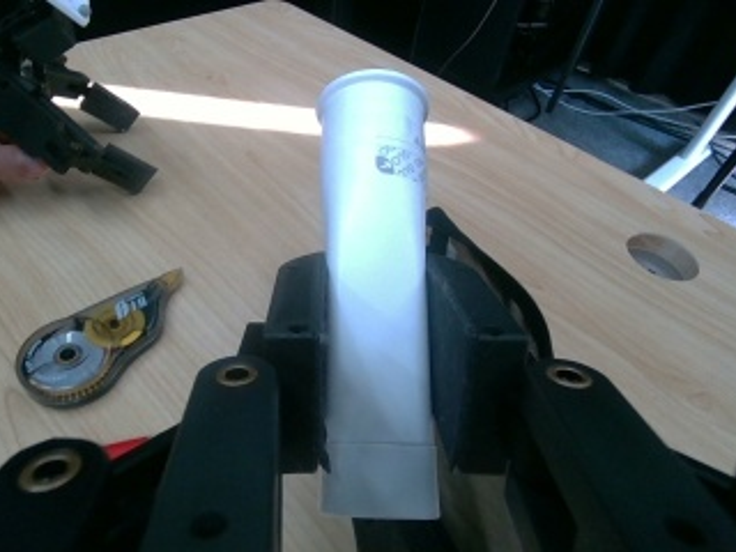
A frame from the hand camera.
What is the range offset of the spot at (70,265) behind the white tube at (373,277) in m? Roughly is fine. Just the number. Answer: 0.20
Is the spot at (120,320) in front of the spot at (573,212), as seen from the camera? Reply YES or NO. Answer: YES.
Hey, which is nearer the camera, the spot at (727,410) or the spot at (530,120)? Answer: spot at (727,410)
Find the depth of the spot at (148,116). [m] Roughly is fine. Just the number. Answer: 0.42
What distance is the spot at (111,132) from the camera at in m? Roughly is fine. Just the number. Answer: 0.40
